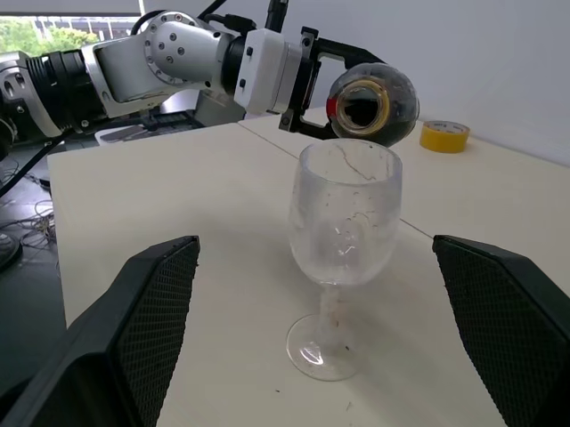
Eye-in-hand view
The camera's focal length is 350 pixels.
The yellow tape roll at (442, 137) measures 3.2 inches across.
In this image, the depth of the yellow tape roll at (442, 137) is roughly 25.4 inches.
